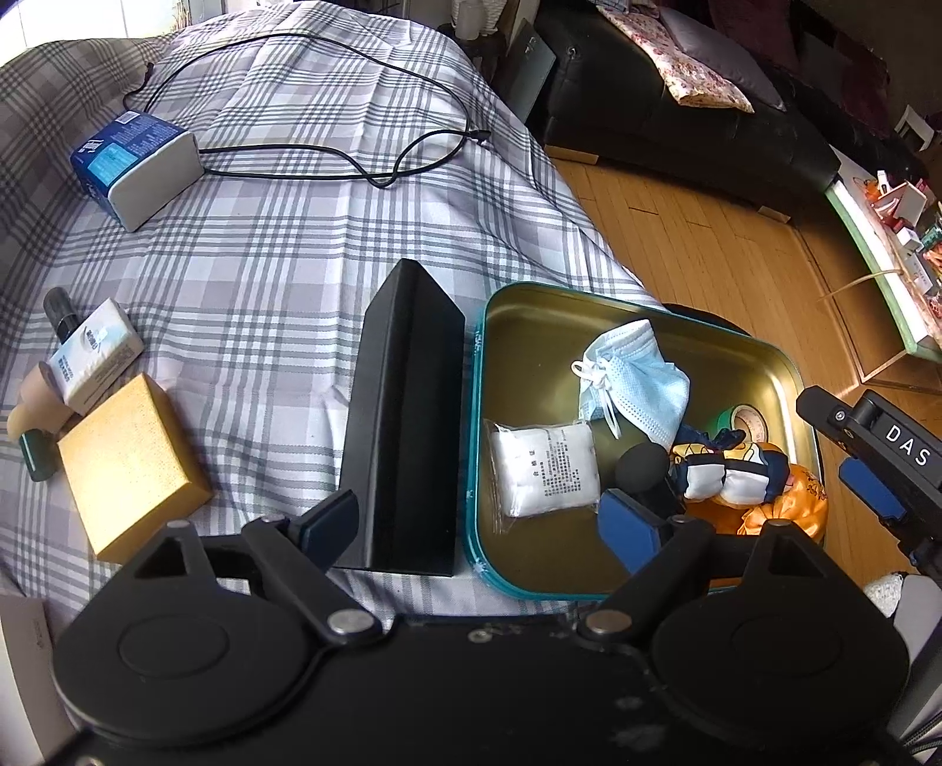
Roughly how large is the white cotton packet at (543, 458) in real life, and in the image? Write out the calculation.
Actual size: about 4.8 cm
Edges: (539, 427), (551, 511)
Size in the image = sqrt((551 - 539)^2 + (511 - 427)^2) = 85 px
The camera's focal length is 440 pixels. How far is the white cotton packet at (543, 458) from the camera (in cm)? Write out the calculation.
Distance from the camera = focal length * actual size / size in the image = 440 * 4.8 / 85 = 24.8 cm
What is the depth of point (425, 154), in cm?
37.1
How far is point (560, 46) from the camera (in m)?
0.766
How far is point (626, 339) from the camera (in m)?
0.279
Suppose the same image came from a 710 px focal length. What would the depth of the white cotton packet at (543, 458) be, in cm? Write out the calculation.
Distance from the camera = focal length * actual size / size in the image = 710 * 4.8 / 85 = 40.1 cm
